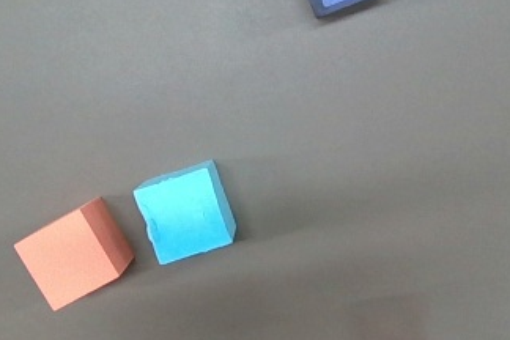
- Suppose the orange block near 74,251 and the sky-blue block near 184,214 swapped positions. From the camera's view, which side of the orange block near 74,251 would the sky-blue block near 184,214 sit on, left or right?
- left
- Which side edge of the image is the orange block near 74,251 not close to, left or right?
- right
